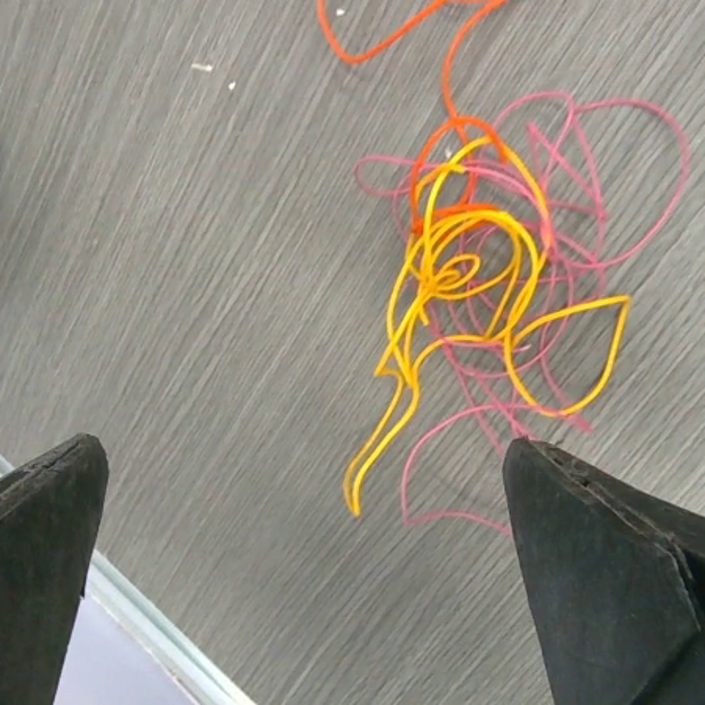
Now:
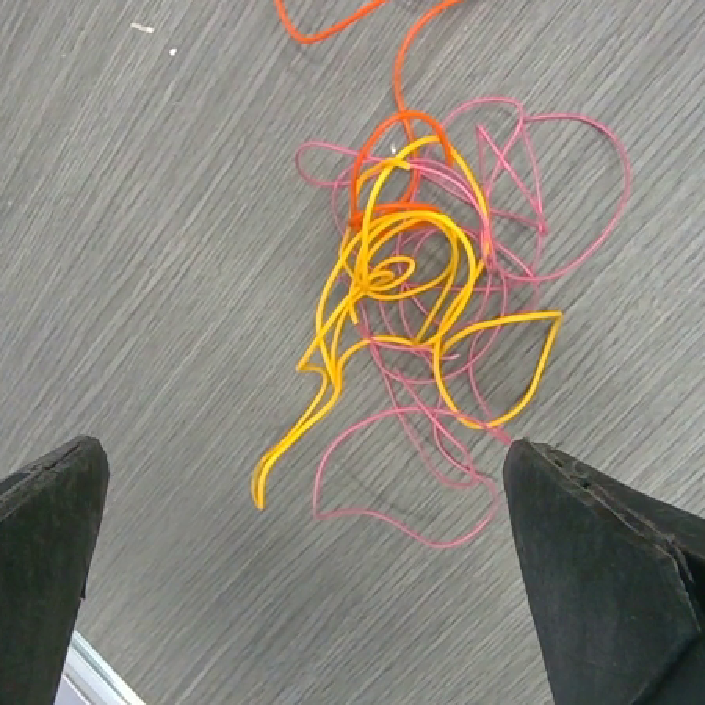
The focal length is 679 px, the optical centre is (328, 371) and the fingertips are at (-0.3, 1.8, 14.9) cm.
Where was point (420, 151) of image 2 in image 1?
[474, 153]
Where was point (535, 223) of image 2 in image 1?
[594, 210]
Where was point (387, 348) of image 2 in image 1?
[459, 345]
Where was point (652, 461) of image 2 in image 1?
out of view
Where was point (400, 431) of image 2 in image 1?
[476, 427]
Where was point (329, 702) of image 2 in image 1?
[430, 694]
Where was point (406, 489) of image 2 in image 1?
[488, 482]
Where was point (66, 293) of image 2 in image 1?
[152, 320]
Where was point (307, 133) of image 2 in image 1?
[364, 148]
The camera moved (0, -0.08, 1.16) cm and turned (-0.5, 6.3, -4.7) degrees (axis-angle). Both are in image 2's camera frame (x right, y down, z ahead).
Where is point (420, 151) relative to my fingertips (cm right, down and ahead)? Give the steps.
In image 1: (474, 153)
Lens distortion: small
With the camera's turn undone = (474, 153) rotated by (0.5, -6.3, 4.7) degrees = (415, 160)
Parallax in y = 160 − 151 = 9 px, too small to triangulate
Depth by eye ≈ 24.9 cm
Right of the camera = (x − centre x) × depth ÷ focal length = (420 − 328) × 24.9 ÷ 679 = 3.4 cm
Down from the camera = (y − centre y) × depth ÷ focal length = (151 − 371) × 24.9 ÷ 679 = -8.1 cm
Offset = (right, down, depth) − fingertips = (3.4, -8.1, 24.9) − (-0.3, 1.8, 14.9) = (3.7, -9.9, 10.0) cm
Between the fingers? no
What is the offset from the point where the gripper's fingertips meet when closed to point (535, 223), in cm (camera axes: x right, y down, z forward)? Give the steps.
In image 1: (594, 210)
Lens distortion: small, but the point shifts too little to triangulate reliably
Depth by eye ≈ 24.0 cm
Right of the camera = (x − centre x) × depth ÷ focal length = (535 − 328) × 24.0 ÷ 679 = 7.3 cm
Down from the camera = (y − centre y) × depth ÷ focal length = (223 − 371) × 24.0 ÷ 679 = -5.2 cm
Offset = (right, down, depth) − fingertips = (7.3, -5.2, 24.0) − (-0.3, 1.8, 14.9) = (7.6, -7.0, 9.1) cm
Between the fingers? no
